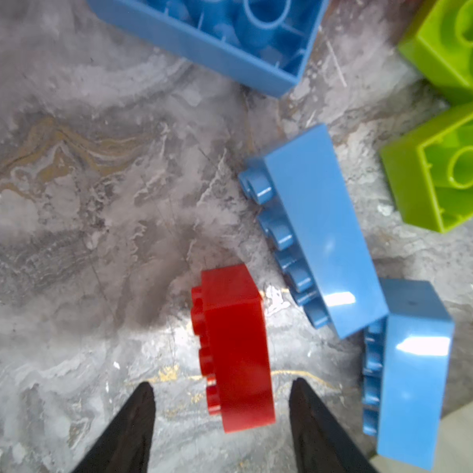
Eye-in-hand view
After a vertical cut through the gripper's center, which piece, left or right, should I keep to get rid of the lime green lego seen at (453, 164)? Return JSON.
Answer: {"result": "left"}
To carry the blue brick seen at (408, 340) over to the blue lego seen at (293, 181), should the arm head toward the right side of the frame? Return JSON.
Answer: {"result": "no"}
Suppose each object is pasted where the other one was. Is the blue lego seen at (293, 181) now to the left or right of the lime green lego seen at (453, 164)? Return JSON.
Answer: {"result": "right"}
If pixels are streamed from the bottom row upward, does the blue brick seen at (408, 340) arrive after the lime green lego seen at (453, 164)? Return JSON.
Answer: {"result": "no"}
On which side should I place a label so it sits over the blue brick seen at (408, 340), right or left? Return JSON.
Answer: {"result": "right"}
